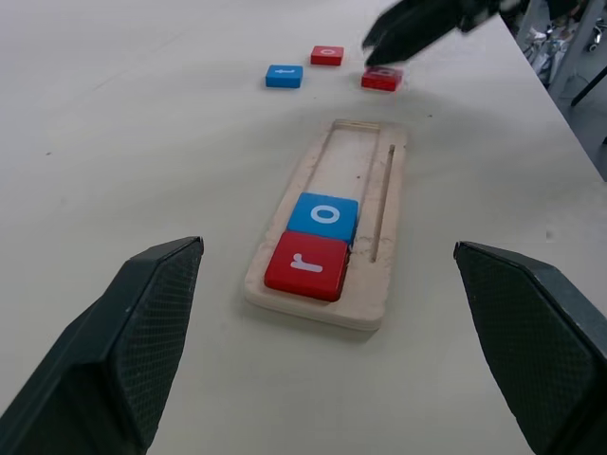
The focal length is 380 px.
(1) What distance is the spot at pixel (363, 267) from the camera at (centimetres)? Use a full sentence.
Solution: Relative to the camera, the spot at pixel (363, 267) sits at a depth of 15 centimetres.
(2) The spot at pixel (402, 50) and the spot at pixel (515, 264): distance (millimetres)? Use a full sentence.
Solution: The distance separating the spot at pixel (402, 50) and the spot at pixel (515, 264) is roughly 260 millimetres.
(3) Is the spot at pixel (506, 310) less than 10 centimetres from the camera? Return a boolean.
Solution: true
